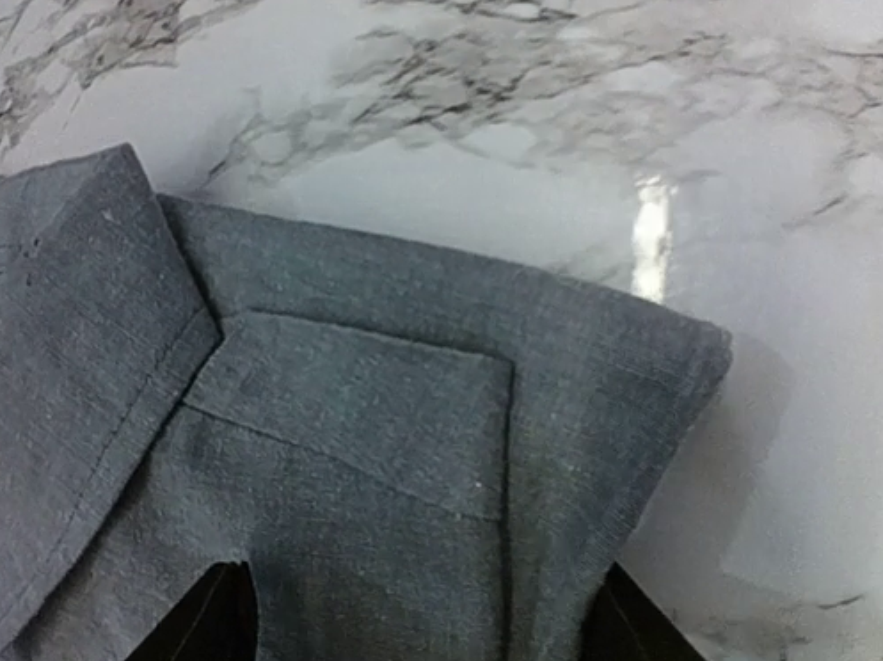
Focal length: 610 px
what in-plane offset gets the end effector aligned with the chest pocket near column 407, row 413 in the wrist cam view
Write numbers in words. Right zero centimetres / up two centimetres.
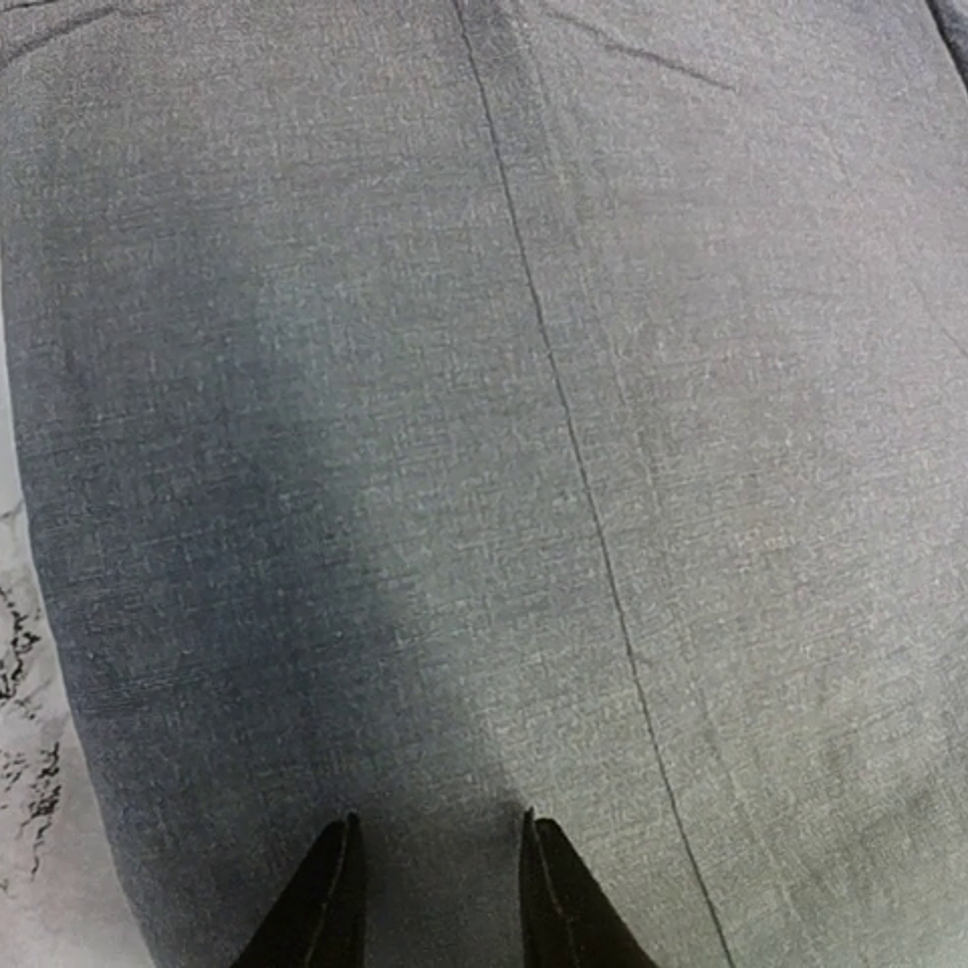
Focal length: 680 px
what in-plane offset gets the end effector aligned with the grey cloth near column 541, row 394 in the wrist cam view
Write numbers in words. Right two centimetres / up six centimetres.
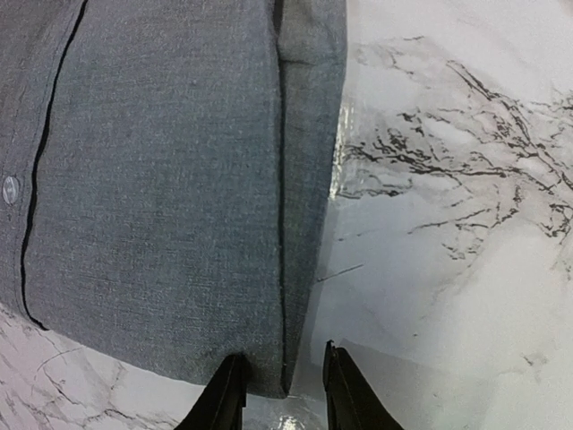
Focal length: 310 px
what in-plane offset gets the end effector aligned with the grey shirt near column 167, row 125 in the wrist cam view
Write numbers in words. Left four centimetres / up seven centimetres.
